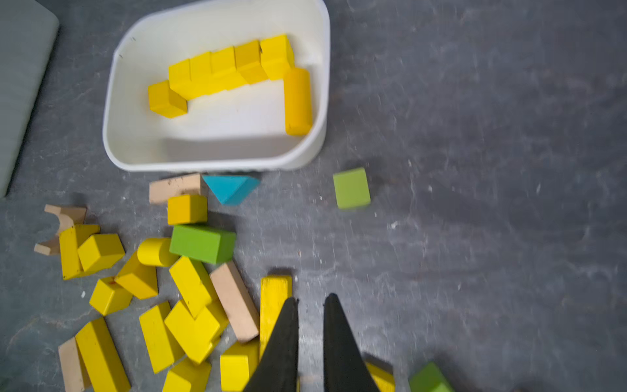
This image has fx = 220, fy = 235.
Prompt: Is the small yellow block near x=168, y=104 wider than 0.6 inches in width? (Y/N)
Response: Y

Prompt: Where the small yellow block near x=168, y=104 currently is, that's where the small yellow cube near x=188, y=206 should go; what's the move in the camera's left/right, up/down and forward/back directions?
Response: 1.4 inches left, 4.5 inches up, 0.9 inches forward

